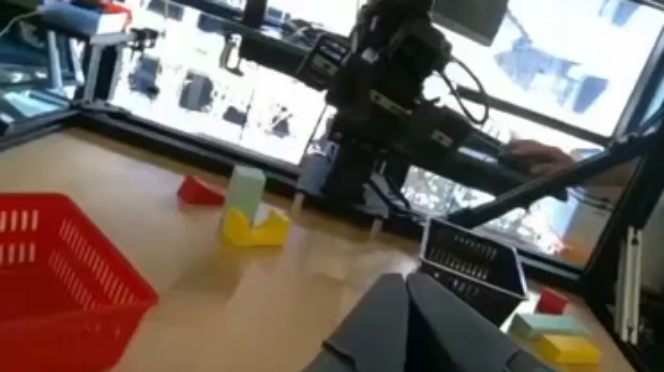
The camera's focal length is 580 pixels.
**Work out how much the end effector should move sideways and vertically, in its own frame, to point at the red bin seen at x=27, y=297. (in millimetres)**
233 mm left, 144 mm down

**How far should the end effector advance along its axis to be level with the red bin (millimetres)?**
About 257 mm

